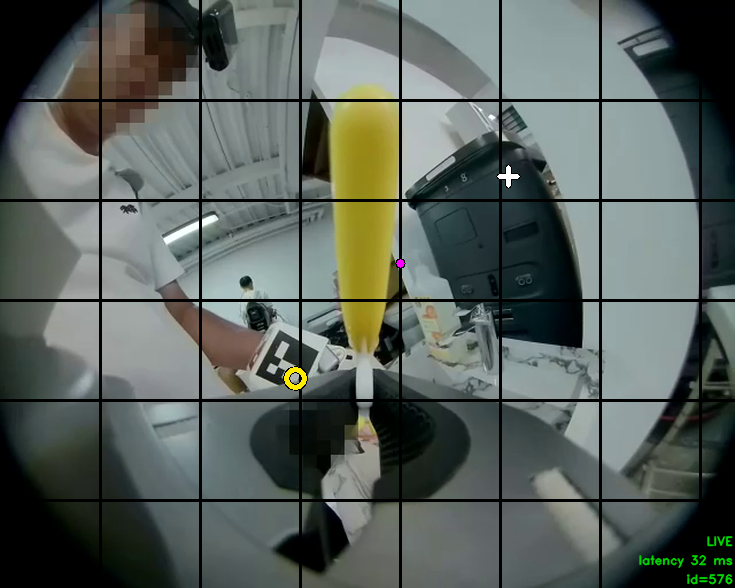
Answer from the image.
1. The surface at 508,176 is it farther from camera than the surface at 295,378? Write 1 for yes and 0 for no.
1
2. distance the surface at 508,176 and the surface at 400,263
26.7 inches
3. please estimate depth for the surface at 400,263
39.0 inches
